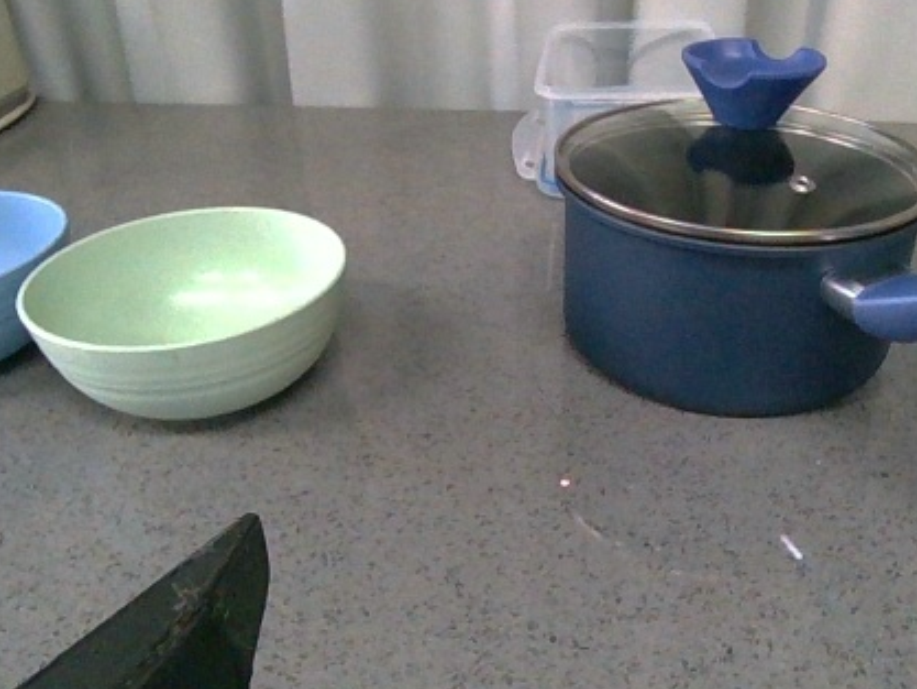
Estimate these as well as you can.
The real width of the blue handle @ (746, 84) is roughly 4.8 centimeters.
